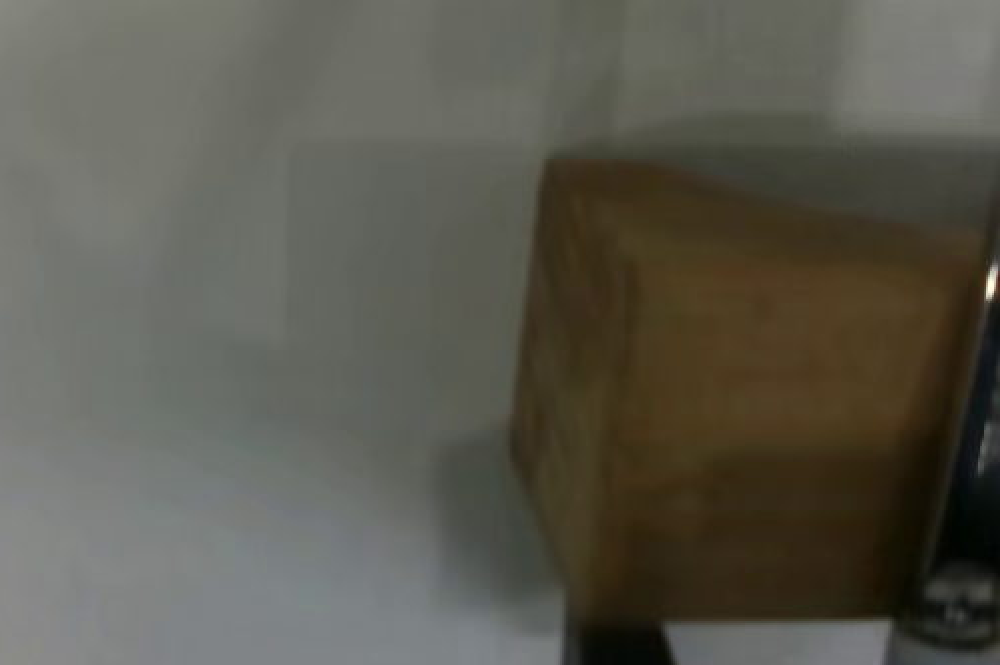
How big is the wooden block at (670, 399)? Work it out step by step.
True size ≈ 4.0 cm
Opposite edges: (518, 379), (942, 437)
Size in pixels = √((942 - 518)² + (437 - 379)²) = 428 px
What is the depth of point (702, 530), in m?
0.101
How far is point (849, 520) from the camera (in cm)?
10.1
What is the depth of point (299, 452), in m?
0.126
